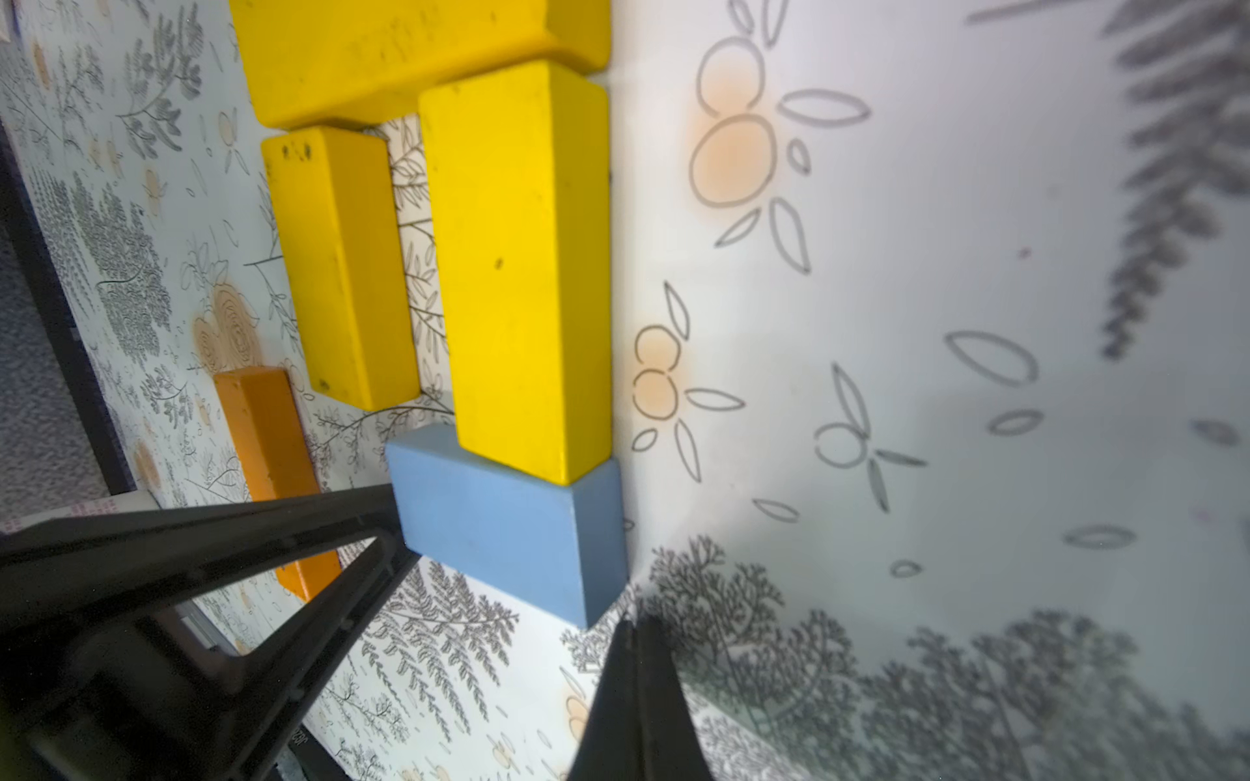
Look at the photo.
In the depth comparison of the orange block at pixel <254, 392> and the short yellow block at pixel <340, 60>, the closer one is the short yellow block.
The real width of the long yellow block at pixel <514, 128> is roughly 1.2 in.
